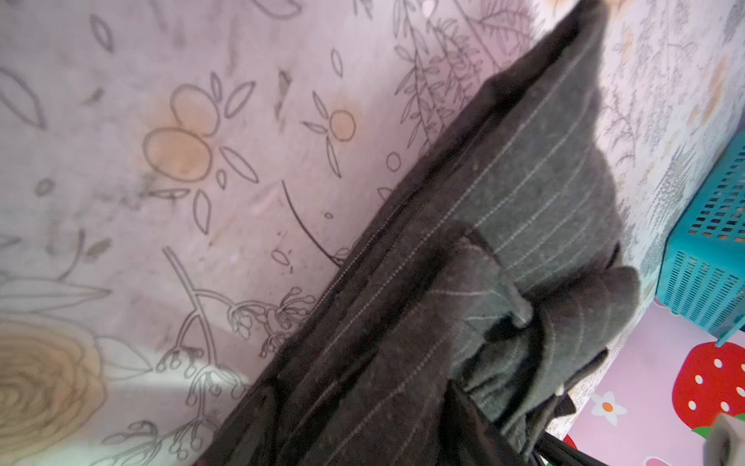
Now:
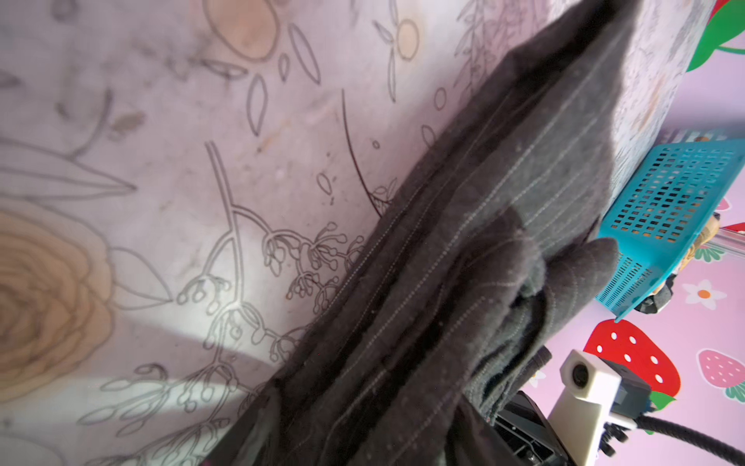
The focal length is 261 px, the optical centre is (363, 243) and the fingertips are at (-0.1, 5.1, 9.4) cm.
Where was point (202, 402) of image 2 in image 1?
[192, 451]
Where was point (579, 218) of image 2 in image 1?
[574, 246]
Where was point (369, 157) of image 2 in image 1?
[324, 227]
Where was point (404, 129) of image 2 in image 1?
[358, 195]
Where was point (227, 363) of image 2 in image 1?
[211, 417]
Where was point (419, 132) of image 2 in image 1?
[375, 194]
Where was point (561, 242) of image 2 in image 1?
[561, 272]
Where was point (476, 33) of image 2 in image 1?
[422, 98]
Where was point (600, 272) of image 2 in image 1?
[615, 304]
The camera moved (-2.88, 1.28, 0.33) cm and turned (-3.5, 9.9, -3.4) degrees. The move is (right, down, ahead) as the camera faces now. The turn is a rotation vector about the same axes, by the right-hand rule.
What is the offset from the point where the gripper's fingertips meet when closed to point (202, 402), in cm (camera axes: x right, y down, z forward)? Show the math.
Same point in image 1: (192, 451)
Lens distortion: small
Corrected for the turn = (192, 451) rotated by (3.5, -9.9, 3.4) degrees = (116, 441)
Parallax in x = 116 - 202 = -86 px
Pixels from centre = 116 - 363 = -247 px
Depth = (focal length × move right - pixels from centre × move ahead) / parallax = (261 × (-2.88) - (-247) × 0.33) / (-86) = (-751.68 - (-81.51)) / (-86) = -670.17 / (-86) = 7.8 cm
Right of the camera ≈ -4.8 cm
Down from the camera ≈ 4.4 cm
From the fingertips = (right, down, depth) - fingertips = (-4.8, 4.4, 7.8) - (-0.1, 5.1, 9.4) = (-4.7, -0.7, -1.6) cm
Between the fingers? maybe
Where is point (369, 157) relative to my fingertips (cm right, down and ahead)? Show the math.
Same point in image 1: (324, 227)
Lens distortion: small
Corrected for the turn = (324, 227) rotated by (3.5, -9.9, 3.4) degrees = (277, 206)
Parallax in x = 277 - 369 = -92 px
Pixels from centre = 277 - 363 = -86 px
Depth = (focal length × move right - pixels from centre × move ahead) / parallax = (261 × (-2.88) - (-86) × 0.33) / (-92) = (-751.68 - (-28.38)) / (-92) = -723.3 / (-92) = 7.9 cm
Right of the camera ≈ 0.2 cm
Down from the camera ≈ -2.4 cm
From the fingertips = (right, down, depth) - fingertips = (0.2, -2.4, 7.9) - (-0.1, 5.1, 9.4) = (0.3, -7.5, -1.5) cm
Between the fingers? no
